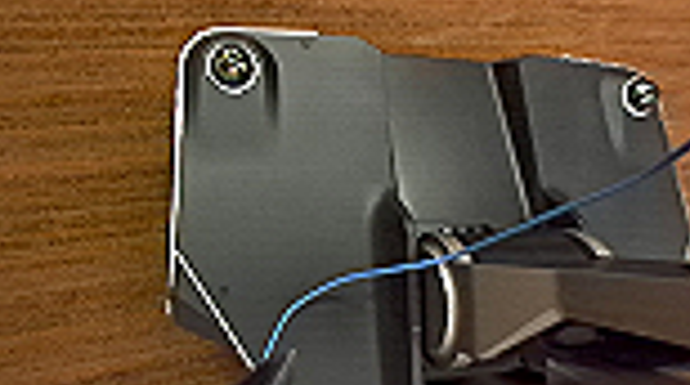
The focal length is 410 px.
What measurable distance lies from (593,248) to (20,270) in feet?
2.493

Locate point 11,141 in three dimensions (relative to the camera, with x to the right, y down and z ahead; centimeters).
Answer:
(-51.1, -7.9, 62.8)

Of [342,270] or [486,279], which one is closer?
[486,279]

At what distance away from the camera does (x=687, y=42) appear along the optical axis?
0.937 meters

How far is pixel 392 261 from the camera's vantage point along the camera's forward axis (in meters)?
0.421

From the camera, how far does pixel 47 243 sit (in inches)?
24.64

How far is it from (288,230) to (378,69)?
0.217 m

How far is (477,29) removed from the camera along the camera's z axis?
84.2 cm

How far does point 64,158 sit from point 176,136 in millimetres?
349

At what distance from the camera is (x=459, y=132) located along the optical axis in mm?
536

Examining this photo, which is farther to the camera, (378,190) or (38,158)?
(38,158)

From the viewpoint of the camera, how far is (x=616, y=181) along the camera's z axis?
0.547m

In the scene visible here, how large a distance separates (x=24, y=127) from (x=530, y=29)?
0.954m

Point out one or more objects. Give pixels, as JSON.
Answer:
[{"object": "thin blue cable", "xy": [423, 266]}]

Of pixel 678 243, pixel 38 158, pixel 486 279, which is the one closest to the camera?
pixel 486 279

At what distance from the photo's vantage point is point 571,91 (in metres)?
0.558

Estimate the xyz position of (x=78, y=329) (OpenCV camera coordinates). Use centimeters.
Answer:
(-40.7, 20.9, 62.2)

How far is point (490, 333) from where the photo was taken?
0.328 meters
